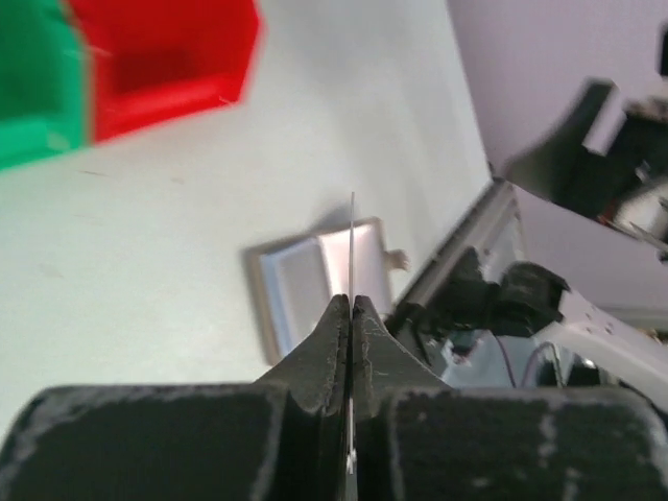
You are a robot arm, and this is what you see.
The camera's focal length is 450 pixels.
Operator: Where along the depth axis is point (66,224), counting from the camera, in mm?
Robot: 286 mm
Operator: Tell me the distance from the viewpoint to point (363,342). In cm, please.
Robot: 9.9 cm
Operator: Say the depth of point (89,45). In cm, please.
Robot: 22.3 cm
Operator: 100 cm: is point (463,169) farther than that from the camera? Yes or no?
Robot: No
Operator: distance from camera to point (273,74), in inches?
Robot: 16.2 in
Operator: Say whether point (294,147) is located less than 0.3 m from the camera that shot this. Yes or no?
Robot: No
